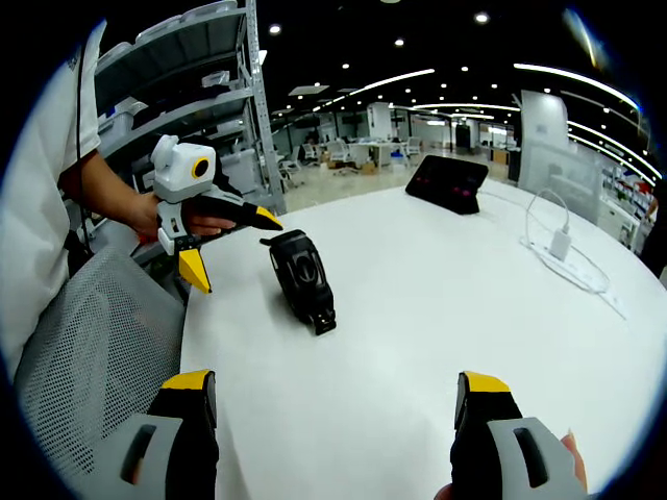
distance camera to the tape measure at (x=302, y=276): 21 cm
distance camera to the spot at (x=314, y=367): 19 cm
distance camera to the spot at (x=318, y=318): 22 cm
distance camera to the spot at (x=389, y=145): 420 cm
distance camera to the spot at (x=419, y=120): 475 cm
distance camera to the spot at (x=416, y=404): 14 cm
